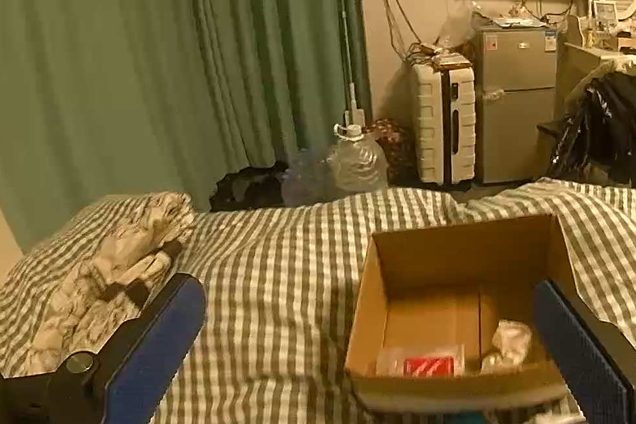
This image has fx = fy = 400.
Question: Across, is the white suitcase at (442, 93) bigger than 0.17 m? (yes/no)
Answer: Yes

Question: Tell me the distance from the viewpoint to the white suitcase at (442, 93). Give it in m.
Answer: It's roughly 1.805 m from the lens.

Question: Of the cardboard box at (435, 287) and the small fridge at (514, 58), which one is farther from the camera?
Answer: That's the small fridge.

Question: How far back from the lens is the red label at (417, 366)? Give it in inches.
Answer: That's 14.1 in.

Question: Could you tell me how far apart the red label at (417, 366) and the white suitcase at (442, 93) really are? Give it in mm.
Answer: Straight line: 1568 mm.

